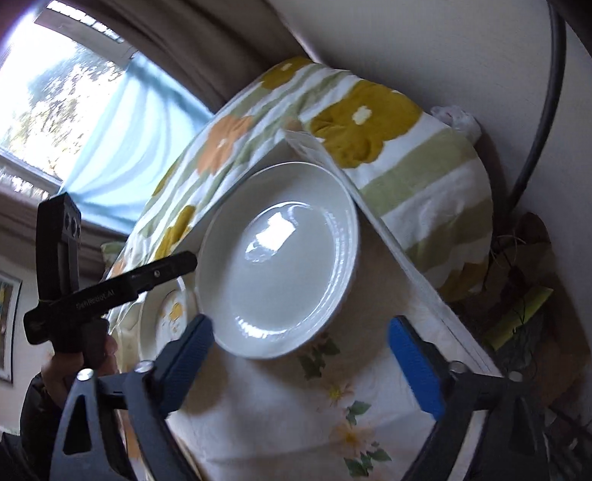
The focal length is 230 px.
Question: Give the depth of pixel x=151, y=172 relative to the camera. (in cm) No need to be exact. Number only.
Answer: 120

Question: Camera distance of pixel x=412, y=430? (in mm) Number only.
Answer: 105

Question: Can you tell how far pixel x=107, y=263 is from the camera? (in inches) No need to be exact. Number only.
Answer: 51

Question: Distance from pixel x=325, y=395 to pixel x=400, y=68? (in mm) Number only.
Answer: 755

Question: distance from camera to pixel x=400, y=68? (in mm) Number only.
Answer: 484

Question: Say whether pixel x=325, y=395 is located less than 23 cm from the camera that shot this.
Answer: yes

